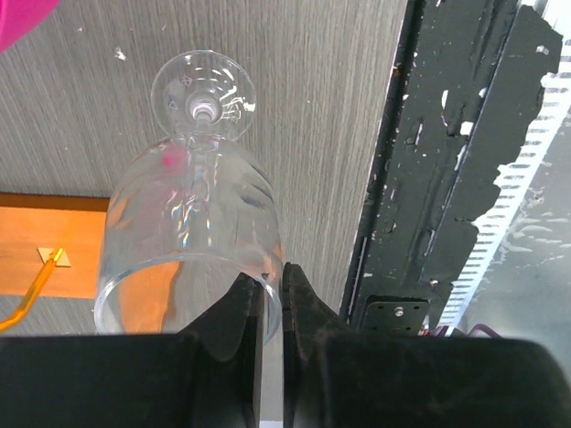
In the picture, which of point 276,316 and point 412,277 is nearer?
point 276,316

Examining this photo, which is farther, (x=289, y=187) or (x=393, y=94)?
(x=289, y=187)

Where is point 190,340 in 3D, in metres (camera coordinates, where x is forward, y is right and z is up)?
(0.036, -0.009, -0.012)

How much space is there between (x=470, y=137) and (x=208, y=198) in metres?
0.255

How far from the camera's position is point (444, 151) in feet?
1.064

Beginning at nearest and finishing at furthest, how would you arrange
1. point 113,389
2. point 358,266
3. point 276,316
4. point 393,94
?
point 113,389 → point 276,316 → point 393,94 → point 358,266

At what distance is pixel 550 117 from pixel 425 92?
10.3 centimetres

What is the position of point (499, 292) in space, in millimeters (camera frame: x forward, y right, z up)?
(437, 235, -86)

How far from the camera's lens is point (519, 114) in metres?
0.303

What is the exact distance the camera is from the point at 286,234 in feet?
1.255

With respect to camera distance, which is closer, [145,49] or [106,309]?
[106,309]

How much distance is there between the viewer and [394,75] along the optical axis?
0.291 meters

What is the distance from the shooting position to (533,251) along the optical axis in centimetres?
39.8

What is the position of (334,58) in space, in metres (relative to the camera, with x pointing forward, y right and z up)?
(0.276, 0.034, 0.108)

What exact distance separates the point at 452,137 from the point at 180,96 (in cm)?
21.1

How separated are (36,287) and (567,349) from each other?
621 millimetres

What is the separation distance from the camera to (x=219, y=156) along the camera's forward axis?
15.3cm

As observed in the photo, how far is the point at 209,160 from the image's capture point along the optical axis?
150 mm

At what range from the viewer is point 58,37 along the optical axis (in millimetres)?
261

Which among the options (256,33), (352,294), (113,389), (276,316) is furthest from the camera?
(352,294)

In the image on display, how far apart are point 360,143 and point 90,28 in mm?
210

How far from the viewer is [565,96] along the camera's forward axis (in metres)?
0.295

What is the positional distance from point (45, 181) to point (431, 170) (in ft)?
1.088
